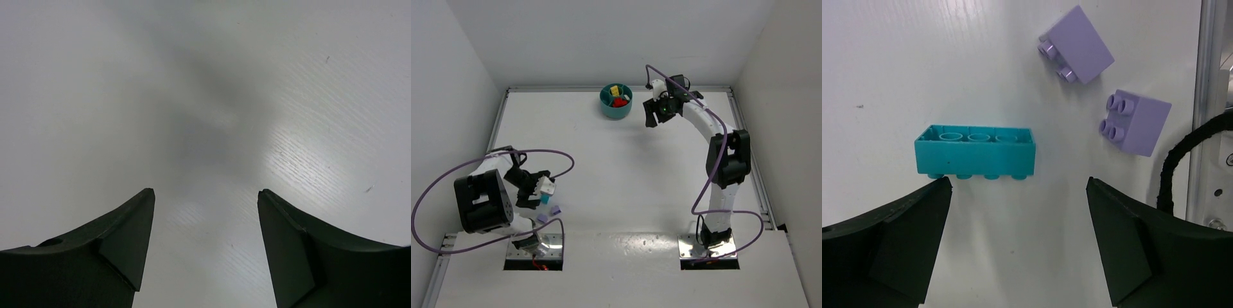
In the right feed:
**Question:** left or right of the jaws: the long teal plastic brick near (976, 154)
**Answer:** Left, I think.

